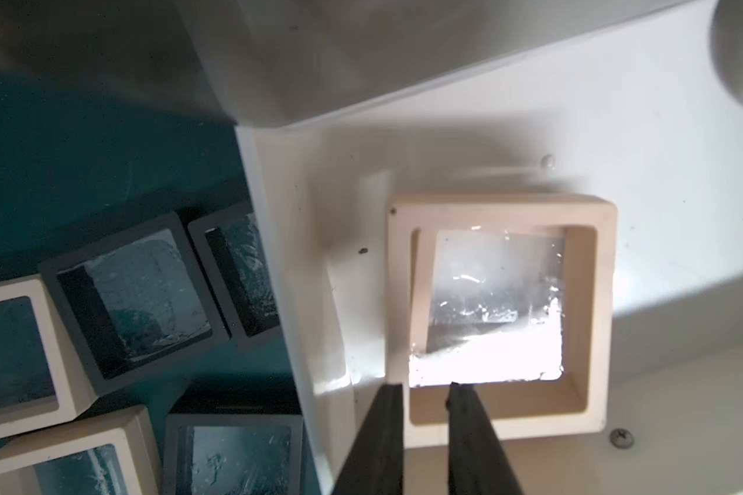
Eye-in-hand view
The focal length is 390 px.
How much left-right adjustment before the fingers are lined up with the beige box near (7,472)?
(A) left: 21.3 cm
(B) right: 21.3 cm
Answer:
(A) left: 21.3 cm
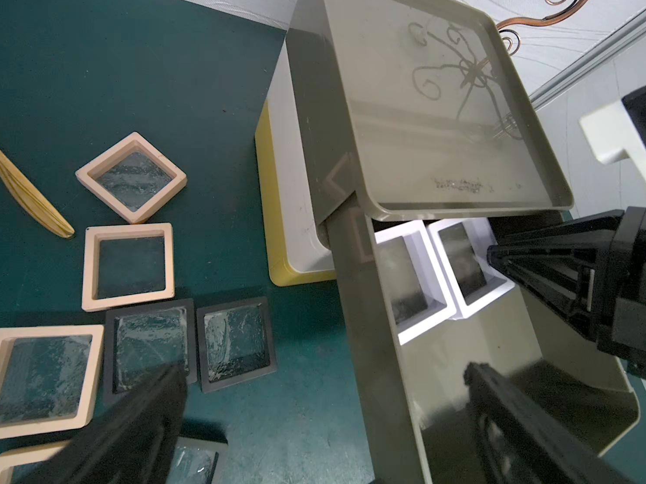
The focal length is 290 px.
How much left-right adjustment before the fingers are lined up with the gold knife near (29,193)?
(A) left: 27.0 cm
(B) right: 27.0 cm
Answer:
(A) left: 27.0 cm
